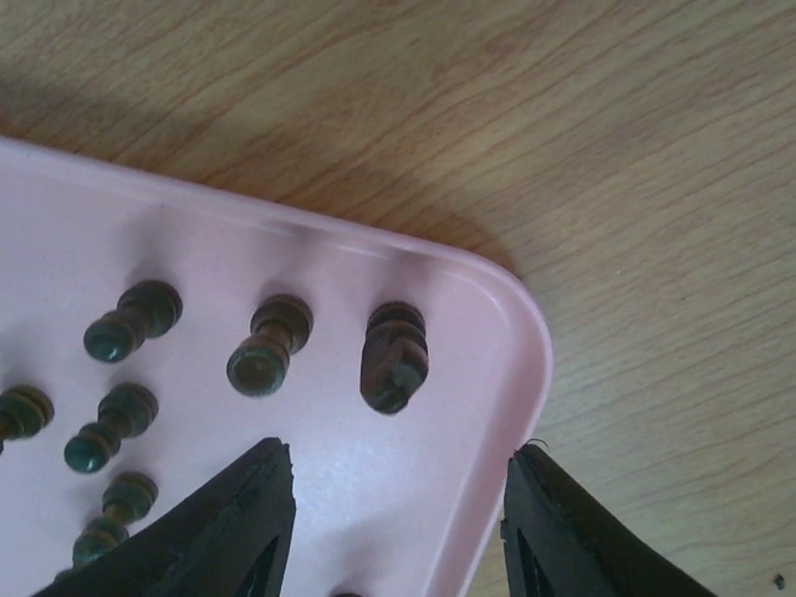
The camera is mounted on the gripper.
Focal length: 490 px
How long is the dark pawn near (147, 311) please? 2.8 cm
